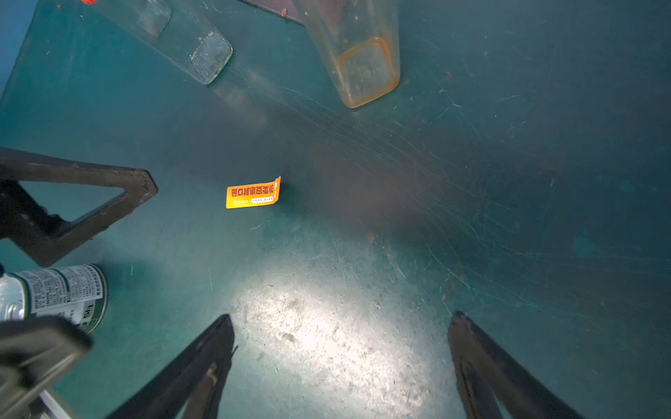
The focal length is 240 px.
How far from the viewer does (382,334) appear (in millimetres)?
187

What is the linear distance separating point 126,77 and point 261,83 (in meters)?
0.22

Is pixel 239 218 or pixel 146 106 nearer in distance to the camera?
pixel 239 218

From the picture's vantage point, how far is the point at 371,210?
0.20m

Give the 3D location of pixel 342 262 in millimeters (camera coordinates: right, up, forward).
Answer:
(6, -52, 203)

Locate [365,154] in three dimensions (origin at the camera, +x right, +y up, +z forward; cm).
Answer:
(2.7, 3.6, 20.9)

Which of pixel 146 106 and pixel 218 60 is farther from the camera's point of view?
pixel 146 106

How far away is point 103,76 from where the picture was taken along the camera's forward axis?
333mm

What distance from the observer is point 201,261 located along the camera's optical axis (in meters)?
0.24

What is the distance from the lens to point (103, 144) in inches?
12.32

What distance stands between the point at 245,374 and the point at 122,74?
15.26 inches

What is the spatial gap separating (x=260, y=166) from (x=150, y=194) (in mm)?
105

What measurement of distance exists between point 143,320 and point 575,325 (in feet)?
1.26

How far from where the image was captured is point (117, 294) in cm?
27.4

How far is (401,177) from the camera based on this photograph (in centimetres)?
19.8

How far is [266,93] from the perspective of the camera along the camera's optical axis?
248mm

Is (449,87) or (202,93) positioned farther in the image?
(202,93)

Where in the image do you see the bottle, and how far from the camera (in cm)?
(360, 53), 16.5 cm
